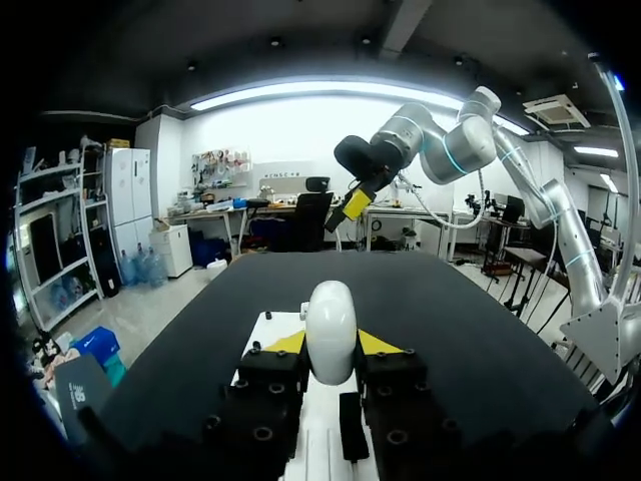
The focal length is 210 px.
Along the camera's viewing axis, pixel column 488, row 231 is 300.9 centimeters out.
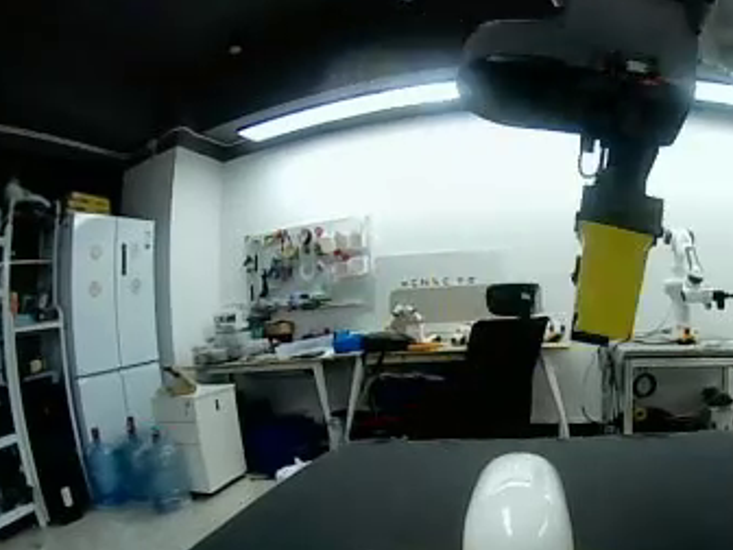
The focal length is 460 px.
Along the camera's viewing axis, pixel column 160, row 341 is 346.3 centimeters out.
